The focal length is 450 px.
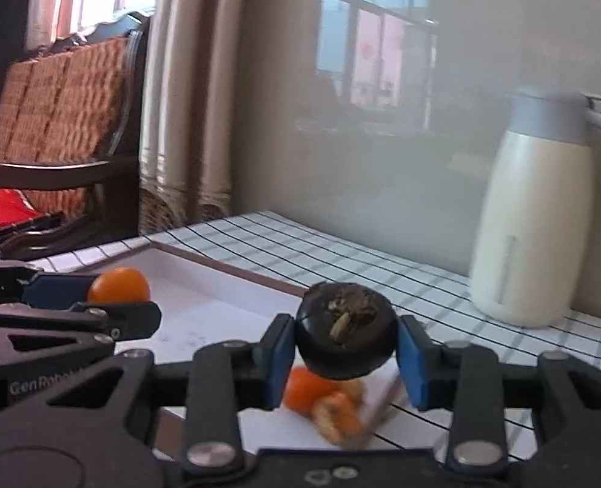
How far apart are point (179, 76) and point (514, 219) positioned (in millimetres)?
640

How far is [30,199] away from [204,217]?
777mm

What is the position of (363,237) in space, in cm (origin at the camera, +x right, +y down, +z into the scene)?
(10.4, -1.0, 74.4)

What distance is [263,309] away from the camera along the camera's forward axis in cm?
46.8

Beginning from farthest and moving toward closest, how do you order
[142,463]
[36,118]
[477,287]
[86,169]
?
[36,118] > [86,169] > [477,287] > [142,463]

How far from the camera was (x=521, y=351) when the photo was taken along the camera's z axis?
42.7 cm

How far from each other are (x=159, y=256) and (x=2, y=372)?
43.0cm

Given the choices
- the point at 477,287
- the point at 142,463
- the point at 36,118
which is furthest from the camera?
the point at 36,118

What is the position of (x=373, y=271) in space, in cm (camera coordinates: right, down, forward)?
(10.0, 3.9, 61.6)

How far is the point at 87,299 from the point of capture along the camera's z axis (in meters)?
0.21

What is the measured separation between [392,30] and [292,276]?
1.326 ft

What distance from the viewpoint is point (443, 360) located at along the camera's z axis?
0.10m

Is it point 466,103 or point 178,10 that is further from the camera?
point 178,10

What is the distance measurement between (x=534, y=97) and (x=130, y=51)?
85.0 centimetres

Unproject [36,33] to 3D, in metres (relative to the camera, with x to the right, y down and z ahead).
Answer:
(-1.295, -0.967, 1.723)

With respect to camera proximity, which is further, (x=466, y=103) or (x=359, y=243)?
(x=359, y=243)

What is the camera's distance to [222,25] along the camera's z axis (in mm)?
767

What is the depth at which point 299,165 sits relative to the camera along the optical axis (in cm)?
81.1

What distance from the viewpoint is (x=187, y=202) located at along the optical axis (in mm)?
880

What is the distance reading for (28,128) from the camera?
140.1 centimetres

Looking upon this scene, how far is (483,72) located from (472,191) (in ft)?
0.56

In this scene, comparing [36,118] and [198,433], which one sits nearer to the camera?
[198,433]

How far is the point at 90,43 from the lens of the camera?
1184 millimetres
